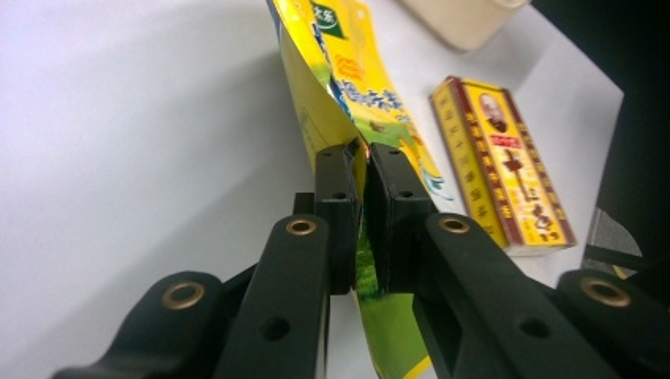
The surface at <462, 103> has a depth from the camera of 221 mm.
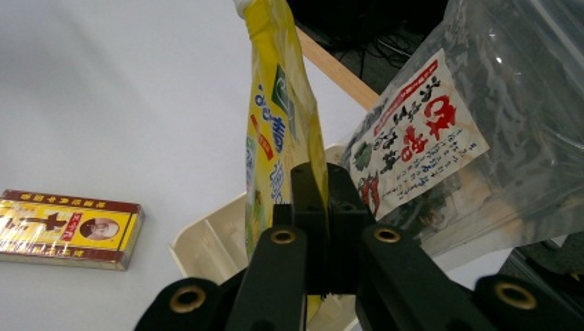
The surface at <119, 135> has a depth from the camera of 361 mm.
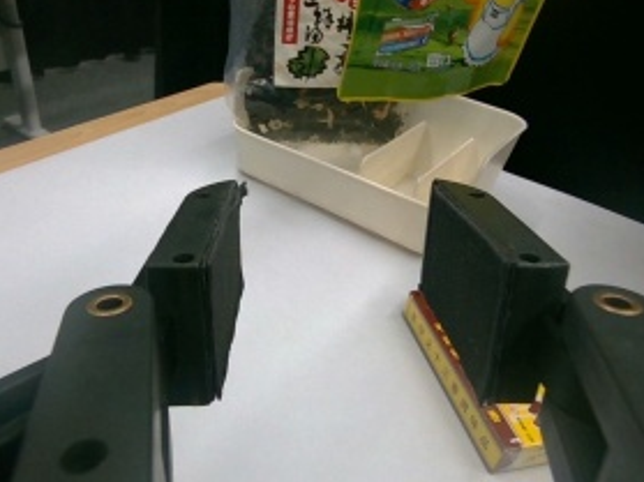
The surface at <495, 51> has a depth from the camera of 358 mm.
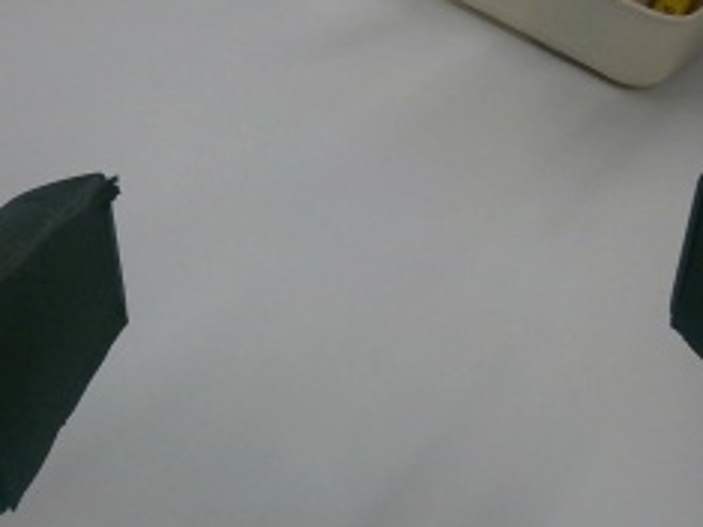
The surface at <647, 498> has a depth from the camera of 206 mm.
